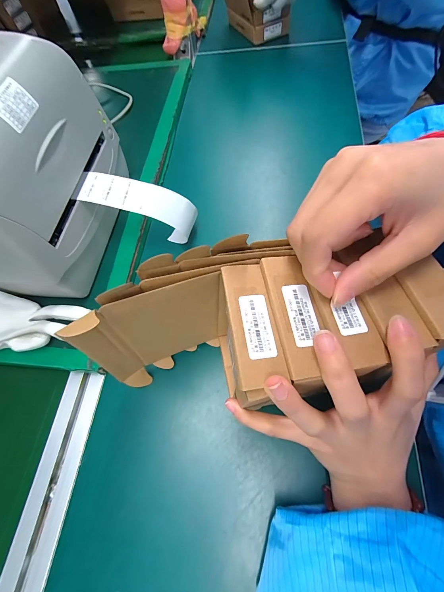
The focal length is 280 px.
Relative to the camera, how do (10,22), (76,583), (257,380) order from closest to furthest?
(257,380)
(76,583)
(10,22)

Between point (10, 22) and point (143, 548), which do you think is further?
point (10, 22)

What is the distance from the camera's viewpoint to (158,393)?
0.28m

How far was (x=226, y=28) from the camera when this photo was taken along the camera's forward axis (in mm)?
593

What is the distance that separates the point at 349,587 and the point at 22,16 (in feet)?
3.15

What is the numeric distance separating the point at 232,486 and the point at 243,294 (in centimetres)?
17.9

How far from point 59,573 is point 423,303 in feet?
1.11

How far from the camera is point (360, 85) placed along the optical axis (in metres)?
0.63

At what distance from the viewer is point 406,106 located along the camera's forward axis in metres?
0.65

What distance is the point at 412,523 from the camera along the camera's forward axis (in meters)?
0.17

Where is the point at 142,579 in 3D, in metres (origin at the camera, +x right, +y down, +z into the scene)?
(-0.063, 0.225, 0.219)

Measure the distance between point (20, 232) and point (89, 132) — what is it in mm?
152

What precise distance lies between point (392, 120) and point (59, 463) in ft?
3.03

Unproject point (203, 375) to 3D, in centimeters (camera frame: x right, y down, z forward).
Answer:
(-1.9, 8.2, 28.6)

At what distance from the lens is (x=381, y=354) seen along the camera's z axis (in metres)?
0.15

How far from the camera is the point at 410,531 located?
0.16 metres

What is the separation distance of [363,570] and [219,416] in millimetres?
143

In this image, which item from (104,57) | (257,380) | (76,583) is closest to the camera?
(257,380)

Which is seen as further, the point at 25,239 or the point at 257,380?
the point at 25,239

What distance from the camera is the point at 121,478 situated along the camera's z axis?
0.829ft

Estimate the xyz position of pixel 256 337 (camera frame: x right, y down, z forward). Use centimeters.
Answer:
(2.0, 2.4, 16.0)

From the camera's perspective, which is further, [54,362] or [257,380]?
[54,362]

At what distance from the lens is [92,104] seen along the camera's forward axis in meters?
0.30
